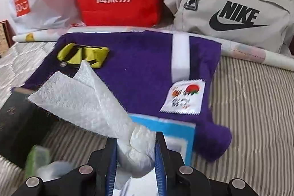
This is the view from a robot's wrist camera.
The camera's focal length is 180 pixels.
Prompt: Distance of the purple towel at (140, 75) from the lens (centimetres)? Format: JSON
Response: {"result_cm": 33.3}

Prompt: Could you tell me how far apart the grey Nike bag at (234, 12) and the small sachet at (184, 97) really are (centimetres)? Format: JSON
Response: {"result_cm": 23.3}

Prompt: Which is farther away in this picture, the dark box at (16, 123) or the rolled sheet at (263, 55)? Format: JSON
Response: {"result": "rolled sheet"}

